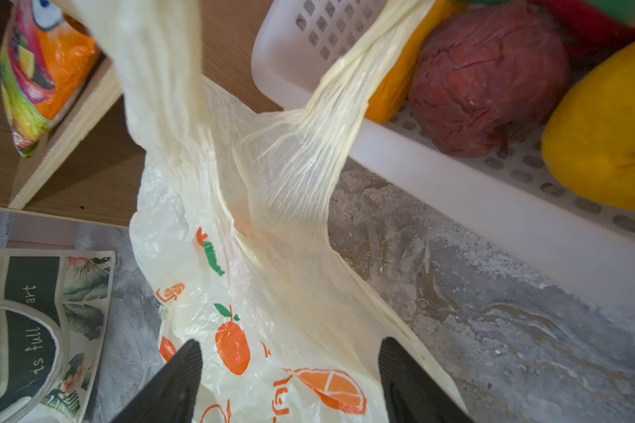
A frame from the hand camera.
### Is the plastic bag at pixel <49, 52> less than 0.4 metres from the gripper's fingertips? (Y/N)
Y

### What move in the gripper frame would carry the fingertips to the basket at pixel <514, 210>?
right 0.071 metres / up 0.054 metres / forward 0.005 metres

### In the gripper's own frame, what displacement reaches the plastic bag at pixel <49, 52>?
left 0.125 metres / up 0.102 metres / forward 0.093 metres

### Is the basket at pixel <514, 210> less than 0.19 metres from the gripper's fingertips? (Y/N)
Y

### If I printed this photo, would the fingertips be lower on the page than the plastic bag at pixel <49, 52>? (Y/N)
Y

